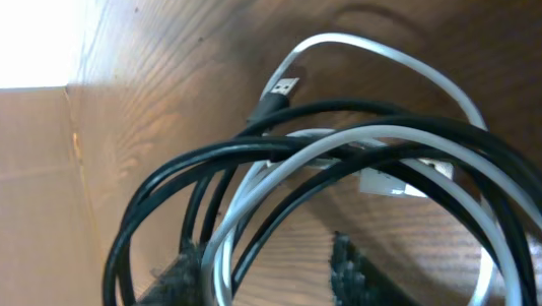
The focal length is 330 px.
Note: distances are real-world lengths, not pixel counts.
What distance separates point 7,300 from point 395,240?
0.872m

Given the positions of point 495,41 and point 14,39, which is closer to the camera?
point 495,41

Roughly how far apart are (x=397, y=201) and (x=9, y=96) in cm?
95.1

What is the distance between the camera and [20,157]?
0.756 meters

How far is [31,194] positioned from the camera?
751 mm

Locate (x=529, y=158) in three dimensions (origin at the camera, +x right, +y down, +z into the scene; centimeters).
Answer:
(7.2, 0.1, 9.4)

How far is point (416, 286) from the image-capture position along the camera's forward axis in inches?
5.02

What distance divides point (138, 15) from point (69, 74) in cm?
56.3

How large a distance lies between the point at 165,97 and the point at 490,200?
0.269 metres

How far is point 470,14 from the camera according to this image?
99 millimetres

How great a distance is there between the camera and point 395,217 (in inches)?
5.14

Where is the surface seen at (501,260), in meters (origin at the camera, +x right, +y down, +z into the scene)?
(0.061, 0.029, 0.089)

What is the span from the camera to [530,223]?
3.76 inches

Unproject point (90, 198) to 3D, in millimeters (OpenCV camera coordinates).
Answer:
(-443, 112, 791)

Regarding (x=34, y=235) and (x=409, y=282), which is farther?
(x=34, y=235)

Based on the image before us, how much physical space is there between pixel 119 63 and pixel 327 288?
42.2 cm

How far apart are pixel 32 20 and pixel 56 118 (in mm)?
289

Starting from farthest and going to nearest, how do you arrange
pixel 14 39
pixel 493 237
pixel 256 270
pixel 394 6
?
pixel 14 39 → pixel 256 270 → pixel 394 6 → pixel 493 237

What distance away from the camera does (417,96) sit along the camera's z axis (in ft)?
0.380

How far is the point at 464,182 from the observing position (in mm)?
107

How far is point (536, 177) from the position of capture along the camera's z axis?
8.5 cm

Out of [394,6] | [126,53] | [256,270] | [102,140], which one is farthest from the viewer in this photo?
[102,140]

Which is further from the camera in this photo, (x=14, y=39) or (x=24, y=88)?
(x=24, y=88)
